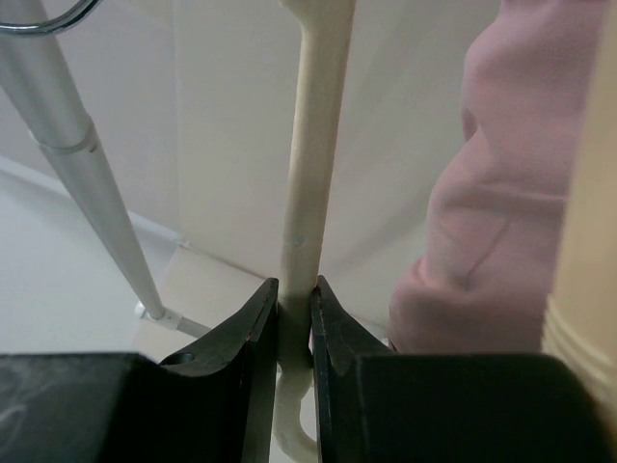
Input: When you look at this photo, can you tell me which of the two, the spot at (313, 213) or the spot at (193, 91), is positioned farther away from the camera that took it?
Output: spot at (193, 91)
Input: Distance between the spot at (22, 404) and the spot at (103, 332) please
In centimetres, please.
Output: 93
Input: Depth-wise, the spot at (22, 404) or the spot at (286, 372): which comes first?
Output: spot at (22, 404)
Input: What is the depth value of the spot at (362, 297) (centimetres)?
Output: 81
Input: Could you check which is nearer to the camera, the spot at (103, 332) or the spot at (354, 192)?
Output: spot at (354, 192)
